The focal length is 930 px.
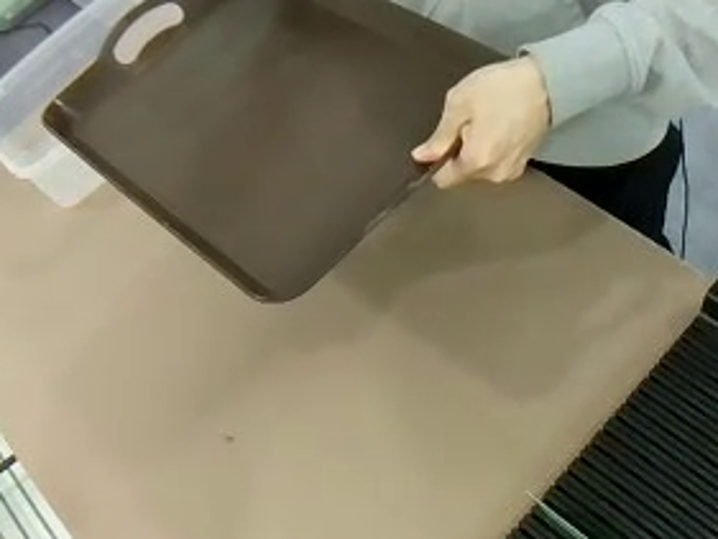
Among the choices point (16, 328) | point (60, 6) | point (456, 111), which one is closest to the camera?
point (456, 111)

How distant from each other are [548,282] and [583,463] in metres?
0.195

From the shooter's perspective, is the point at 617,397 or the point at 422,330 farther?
the point at 422,330

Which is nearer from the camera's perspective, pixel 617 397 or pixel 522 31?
pixel 617 397

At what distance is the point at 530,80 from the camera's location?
650 millimetres

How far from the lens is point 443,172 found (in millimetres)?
670

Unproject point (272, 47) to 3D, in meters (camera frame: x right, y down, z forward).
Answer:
(-0.087, -0.212, 0.858)

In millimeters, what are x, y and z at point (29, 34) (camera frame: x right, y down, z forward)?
(-1144, -798, 2928)

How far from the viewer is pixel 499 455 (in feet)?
2.520

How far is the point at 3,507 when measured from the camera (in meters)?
1.058

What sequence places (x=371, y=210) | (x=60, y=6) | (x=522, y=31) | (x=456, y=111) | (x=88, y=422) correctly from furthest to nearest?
(x=60, y=6), (x=88, y=422), (x=522, y=31), (x=371, y=210), (x=456, y=111)

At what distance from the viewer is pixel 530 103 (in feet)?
2.125

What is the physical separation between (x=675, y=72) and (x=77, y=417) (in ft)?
2.217

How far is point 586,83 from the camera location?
2.144 feet

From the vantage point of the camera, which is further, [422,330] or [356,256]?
[356,256]

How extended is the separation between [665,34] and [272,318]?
473 mm

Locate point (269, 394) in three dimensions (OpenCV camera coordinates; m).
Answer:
(-0.088, 0.119, 0.872)

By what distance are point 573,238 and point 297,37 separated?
13.02 inches

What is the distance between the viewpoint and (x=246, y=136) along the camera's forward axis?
79.0 centimetres

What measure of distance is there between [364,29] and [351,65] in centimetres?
5.0

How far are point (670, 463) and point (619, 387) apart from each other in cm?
9.3

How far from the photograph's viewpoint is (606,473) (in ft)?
2.332

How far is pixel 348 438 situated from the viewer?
0.822 m
